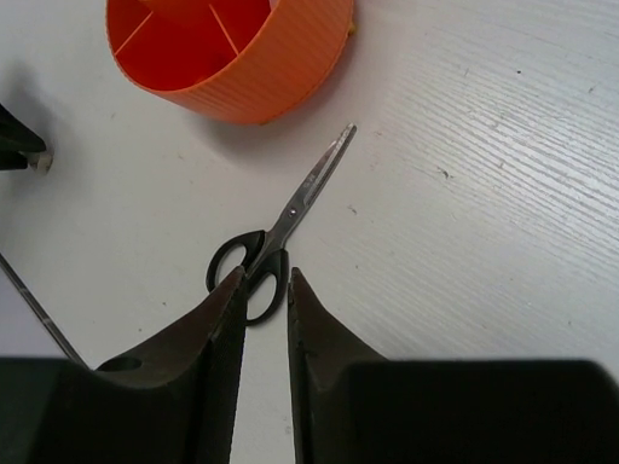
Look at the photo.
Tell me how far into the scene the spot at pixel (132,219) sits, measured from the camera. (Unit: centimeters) 40.9 centimeters
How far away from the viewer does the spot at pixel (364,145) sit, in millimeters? 310 millimeters
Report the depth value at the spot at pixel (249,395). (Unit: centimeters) 33.4 centimeters
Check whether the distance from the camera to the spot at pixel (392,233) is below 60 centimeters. yes
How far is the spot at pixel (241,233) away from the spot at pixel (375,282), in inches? 4.3 inches
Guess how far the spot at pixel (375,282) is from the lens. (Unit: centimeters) 29.8 centimeters
